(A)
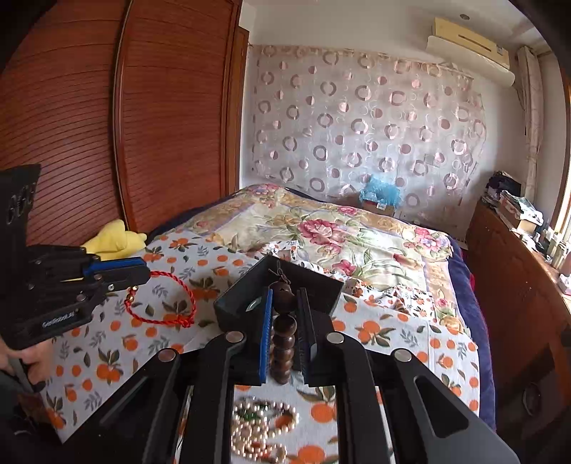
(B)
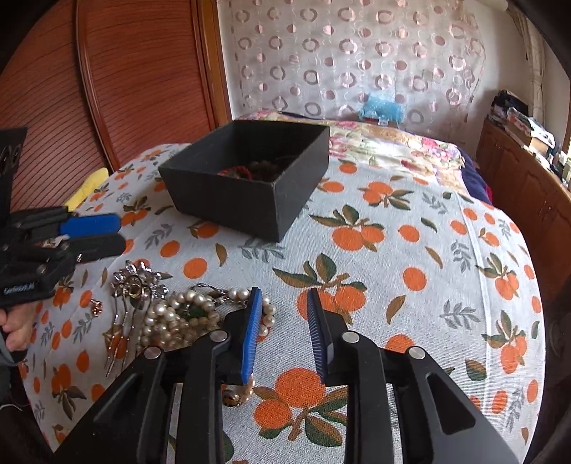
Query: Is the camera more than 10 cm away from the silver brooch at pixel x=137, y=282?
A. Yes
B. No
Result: A.
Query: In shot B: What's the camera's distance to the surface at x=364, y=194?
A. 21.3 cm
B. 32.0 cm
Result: A.
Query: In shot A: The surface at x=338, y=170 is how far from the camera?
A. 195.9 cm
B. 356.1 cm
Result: A.
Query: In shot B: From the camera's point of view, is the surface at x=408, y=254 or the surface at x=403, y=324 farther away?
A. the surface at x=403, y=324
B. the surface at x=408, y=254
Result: B.
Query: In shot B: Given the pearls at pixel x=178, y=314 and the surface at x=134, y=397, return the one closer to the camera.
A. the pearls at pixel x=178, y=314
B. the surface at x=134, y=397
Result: B.
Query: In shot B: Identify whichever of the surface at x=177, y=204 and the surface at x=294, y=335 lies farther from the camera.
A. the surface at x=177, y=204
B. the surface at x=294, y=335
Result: A.
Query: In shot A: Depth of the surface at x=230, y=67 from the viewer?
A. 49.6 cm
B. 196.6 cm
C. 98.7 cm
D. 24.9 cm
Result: C.
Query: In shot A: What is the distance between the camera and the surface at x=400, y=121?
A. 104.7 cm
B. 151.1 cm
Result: B.
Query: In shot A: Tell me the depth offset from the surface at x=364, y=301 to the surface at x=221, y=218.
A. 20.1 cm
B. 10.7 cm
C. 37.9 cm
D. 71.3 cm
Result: D.
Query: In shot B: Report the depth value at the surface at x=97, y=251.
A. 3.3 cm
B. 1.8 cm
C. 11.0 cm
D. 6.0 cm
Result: C.
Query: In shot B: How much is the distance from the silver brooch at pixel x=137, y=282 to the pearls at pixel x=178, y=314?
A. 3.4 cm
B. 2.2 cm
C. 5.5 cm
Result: C.
